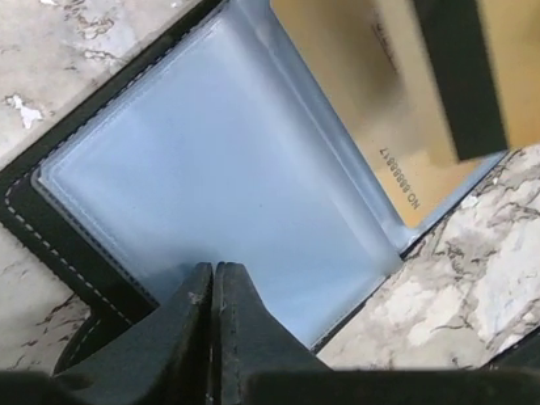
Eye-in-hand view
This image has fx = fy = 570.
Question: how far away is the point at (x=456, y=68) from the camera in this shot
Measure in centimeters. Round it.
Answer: The depth is 13 centimeters.

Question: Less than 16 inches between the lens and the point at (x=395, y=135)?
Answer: yes

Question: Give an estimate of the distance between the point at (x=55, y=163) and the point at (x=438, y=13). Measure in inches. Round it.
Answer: approx 3 inches

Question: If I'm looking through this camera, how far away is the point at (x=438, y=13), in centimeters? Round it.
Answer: About 12 centimeters.

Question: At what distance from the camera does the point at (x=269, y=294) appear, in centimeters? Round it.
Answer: The camera is 16 centimeters from the point at (x=269, y=294).

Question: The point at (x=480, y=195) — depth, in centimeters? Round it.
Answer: 21 centimeters from the camera.

